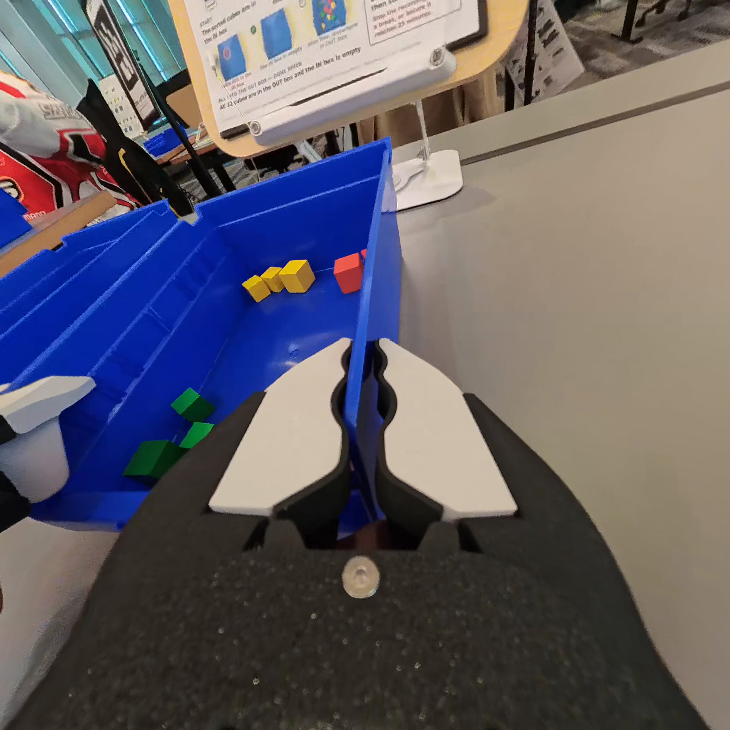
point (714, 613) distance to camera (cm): 11
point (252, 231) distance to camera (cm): 33
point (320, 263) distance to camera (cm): 35
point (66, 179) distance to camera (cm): 101
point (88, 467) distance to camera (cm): 19
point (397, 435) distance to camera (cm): 8
